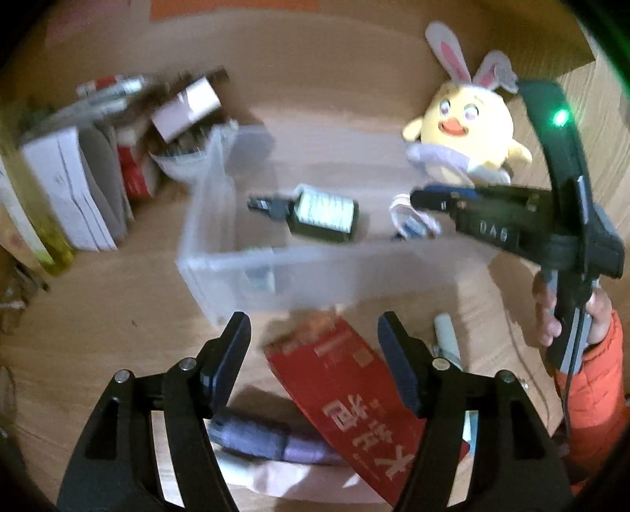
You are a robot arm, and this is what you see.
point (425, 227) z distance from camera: 213 millimeters.
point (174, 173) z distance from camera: 218 millimeters.
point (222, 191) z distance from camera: 207 millimeters.
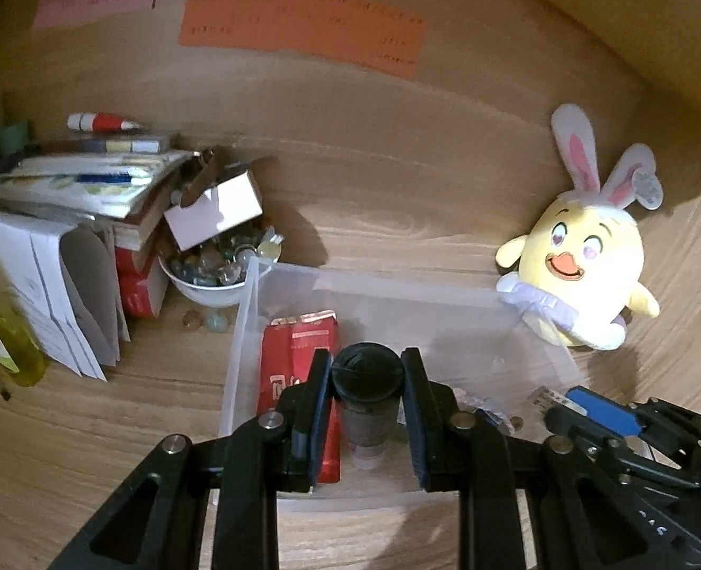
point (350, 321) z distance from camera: 268 millimeters.
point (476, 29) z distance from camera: 210 millimeters.
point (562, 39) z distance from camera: 210 millimeters.
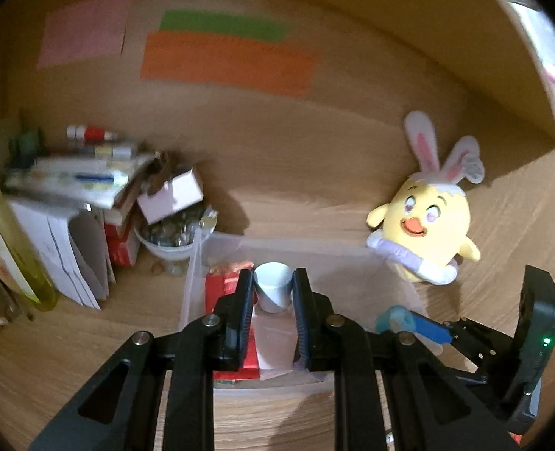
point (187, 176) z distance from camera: 230 millimeters.
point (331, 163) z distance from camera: 334 millimeters.
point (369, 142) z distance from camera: 322 millimeters.
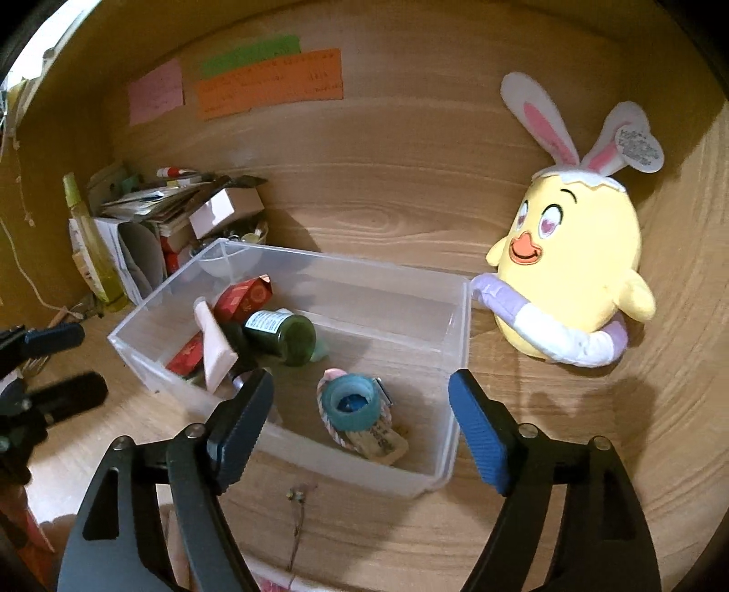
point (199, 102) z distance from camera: 267 millimeters.
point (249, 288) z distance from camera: 255 millimeters.
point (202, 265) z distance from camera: 255 millimeters.
